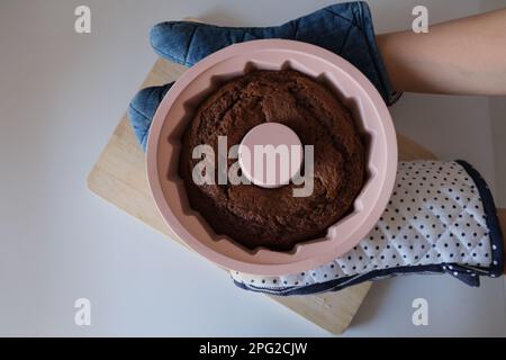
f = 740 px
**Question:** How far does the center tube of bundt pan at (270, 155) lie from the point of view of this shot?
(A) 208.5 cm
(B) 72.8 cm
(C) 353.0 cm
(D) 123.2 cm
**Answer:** B

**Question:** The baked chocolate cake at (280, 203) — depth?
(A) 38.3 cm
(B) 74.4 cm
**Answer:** B

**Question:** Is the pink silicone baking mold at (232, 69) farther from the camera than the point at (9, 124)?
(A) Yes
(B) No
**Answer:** B

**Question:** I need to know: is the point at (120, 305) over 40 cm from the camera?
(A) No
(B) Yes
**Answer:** B

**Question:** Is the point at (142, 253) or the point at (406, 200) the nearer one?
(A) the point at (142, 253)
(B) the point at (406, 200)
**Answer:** B

